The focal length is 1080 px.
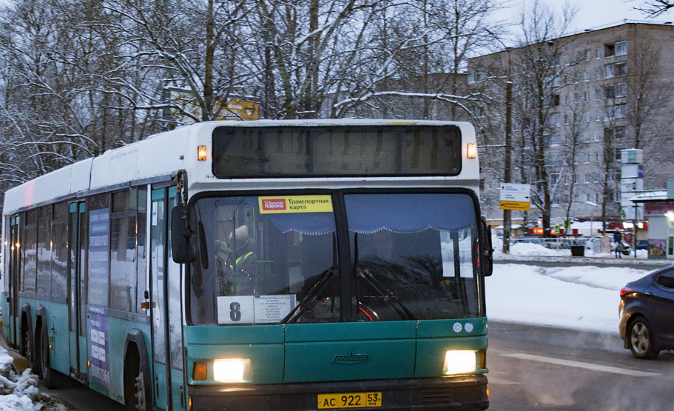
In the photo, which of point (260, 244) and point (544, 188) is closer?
point (260, 244)

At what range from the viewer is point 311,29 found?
26891mm

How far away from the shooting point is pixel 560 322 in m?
23.8

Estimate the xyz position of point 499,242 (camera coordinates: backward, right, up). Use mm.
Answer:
(-76027, 11223, -2548)

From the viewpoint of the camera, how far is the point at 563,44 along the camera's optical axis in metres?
64.3

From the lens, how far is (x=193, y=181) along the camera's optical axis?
26.1 feet

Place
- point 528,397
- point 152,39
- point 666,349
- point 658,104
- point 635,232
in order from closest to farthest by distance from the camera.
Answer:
point 528,397 → point 666,349 → point 152,39 → point 635,232 → point 658,104

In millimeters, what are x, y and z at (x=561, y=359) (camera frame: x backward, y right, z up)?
(-16367, 3307, -2276)

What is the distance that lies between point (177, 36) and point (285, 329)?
1936 centimetres

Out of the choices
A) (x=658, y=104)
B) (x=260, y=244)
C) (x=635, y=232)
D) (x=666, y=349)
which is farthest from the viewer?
(x=658, y=104)

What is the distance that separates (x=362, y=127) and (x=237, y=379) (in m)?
2.19

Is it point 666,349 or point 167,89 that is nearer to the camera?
point 666,349

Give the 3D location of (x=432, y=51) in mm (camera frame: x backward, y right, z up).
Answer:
(-27201, 2375, 3846)

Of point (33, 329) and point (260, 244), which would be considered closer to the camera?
point (260, 244)

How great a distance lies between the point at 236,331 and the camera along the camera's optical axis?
25.5 feet

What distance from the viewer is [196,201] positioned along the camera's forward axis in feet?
26.3

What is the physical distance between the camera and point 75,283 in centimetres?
1182

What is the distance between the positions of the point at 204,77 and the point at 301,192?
19407 mm

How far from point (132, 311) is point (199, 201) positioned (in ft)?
6.12

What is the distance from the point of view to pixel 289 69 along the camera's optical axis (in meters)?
25.8

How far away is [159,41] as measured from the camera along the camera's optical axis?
86.2 feet

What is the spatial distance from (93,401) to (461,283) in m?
5.88

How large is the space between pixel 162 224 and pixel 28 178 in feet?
91.2
